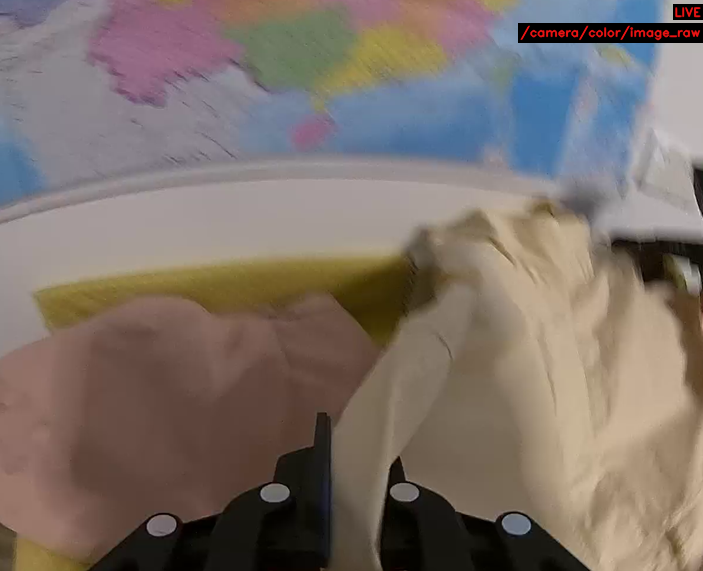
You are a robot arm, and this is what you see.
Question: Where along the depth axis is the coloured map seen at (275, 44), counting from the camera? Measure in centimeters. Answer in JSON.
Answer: {"estimate_cm": 22.6}

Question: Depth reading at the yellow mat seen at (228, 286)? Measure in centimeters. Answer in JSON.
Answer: {"estimate_cm": 33.4}

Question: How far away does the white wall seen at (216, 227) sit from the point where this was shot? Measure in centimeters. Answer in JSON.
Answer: {"estimate_cm": 30.9}

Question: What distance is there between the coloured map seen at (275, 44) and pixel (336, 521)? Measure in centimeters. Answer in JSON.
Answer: {"estimate_cm": 29.1}

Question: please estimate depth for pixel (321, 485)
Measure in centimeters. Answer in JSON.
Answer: {"estimate_cm": 7.6}

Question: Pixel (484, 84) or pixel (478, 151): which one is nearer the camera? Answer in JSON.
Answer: {"estimate": "pixel (484, 84)"}

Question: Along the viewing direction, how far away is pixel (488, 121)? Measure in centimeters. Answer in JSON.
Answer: {"estimate_cm": 31.1}

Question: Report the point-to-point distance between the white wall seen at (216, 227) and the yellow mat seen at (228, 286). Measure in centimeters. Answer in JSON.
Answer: {"estimate_cm": 6.0}

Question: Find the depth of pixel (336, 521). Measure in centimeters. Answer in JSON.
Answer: {"estimate_cm": 6.9}

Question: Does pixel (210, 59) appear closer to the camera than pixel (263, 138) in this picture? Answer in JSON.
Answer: {"estimate": true}

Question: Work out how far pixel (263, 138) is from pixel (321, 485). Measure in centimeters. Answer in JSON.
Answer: {"estimate_cm": 26.8}

